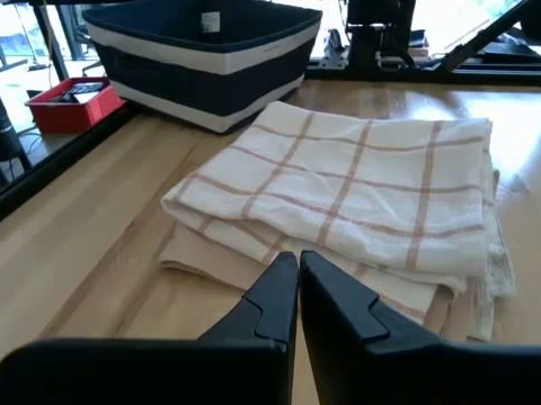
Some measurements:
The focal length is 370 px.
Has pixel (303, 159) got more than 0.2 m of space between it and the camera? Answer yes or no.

Yes.

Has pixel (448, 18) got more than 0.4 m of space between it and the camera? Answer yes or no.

Yes.

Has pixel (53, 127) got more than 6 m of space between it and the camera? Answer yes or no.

No.

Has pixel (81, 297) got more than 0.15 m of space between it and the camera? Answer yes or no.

Yes.

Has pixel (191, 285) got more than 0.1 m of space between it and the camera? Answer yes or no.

Yes.

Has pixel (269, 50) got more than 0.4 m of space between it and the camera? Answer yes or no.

Yes.

